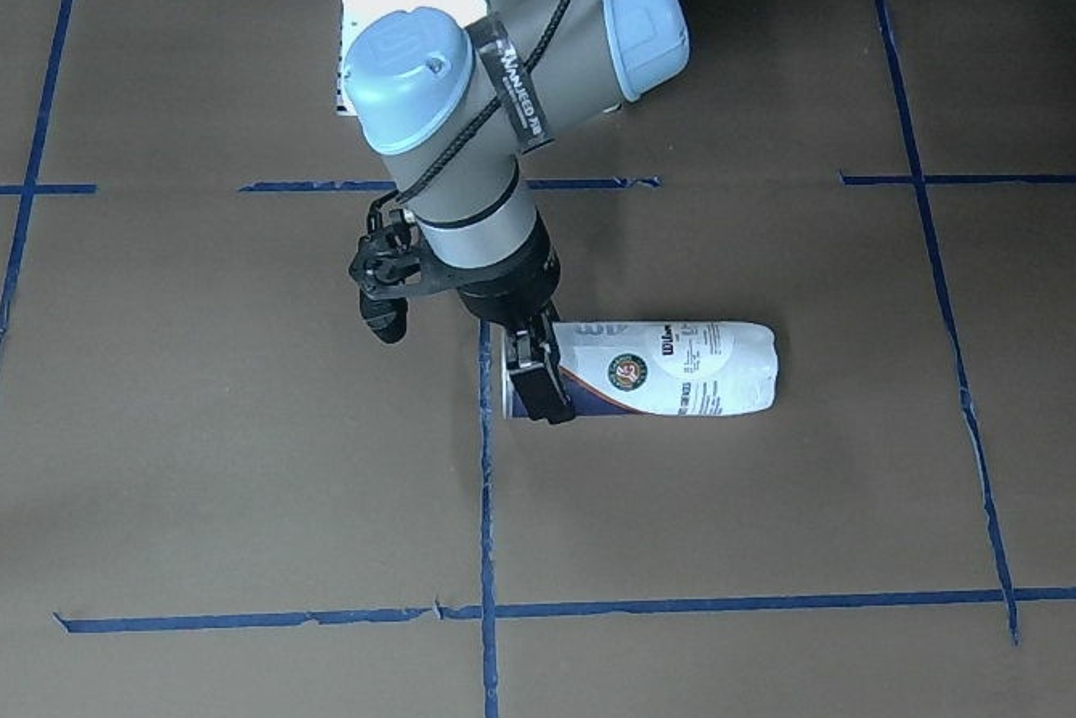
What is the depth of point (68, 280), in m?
0.93
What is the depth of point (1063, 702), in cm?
82.1
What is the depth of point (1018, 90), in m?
1.07
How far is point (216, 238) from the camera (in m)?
0.96
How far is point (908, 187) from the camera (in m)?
1.02
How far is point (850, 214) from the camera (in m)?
1.00
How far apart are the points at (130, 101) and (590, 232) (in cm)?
43.9
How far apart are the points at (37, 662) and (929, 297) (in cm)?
77.5
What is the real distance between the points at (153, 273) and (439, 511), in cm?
32.9
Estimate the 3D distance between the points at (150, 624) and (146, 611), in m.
0.01
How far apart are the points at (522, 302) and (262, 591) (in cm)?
29.6
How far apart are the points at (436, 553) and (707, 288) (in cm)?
33.4
